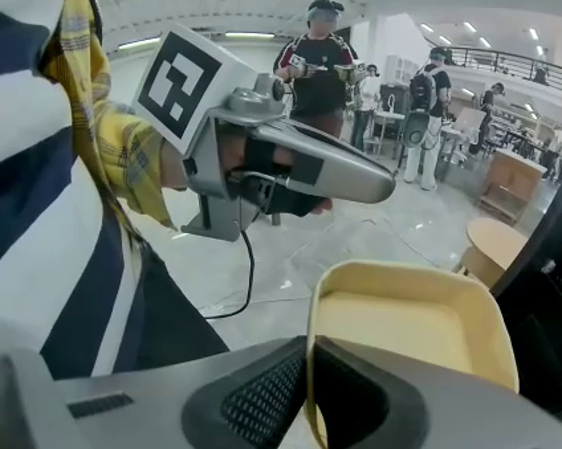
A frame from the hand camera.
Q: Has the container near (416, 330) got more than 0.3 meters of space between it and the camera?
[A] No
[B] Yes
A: A
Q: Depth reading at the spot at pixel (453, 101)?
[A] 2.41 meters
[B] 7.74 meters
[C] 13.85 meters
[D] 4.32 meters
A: A
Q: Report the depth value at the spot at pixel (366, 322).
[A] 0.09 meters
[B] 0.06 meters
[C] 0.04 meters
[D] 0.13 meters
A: D
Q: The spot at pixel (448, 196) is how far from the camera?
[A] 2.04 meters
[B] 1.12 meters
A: A
